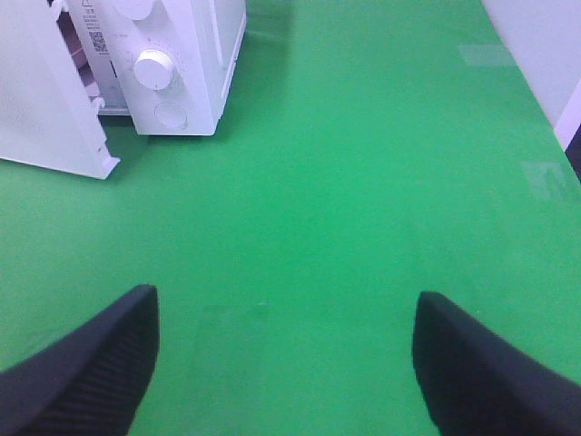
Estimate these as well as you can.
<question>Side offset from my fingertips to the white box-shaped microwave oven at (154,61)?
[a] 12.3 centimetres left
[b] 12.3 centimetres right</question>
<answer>a</answer>
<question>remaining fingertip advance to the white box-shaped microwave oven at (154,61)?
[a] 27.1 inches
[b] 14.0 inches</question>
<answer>b</answer>
